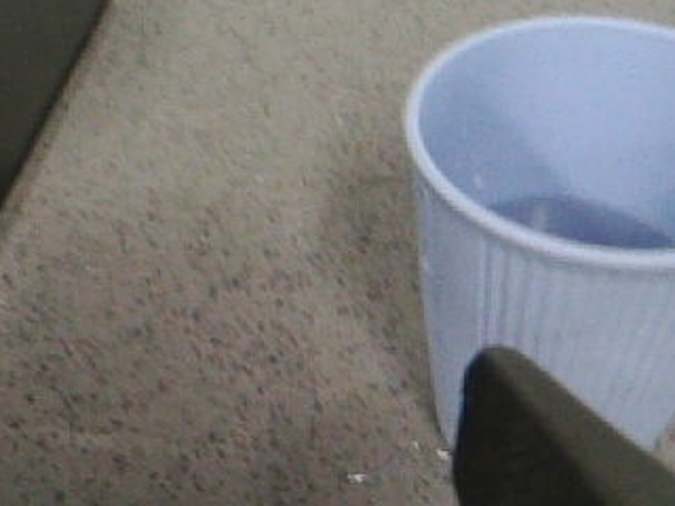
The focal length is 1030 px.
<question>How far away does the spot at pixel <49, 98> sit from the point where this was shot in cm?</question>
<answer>38.6cm</answer>
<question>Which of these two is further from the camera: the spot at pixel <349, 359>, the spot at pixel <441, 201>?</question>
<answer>the spot at pixel <349, 359></answer>
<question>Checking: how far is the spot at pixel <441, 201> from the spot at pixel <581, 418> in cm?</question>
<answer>11.2cm</answer>
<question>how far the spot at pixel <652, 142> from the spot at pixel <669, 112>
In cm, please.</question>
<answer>0.9cm</answer>
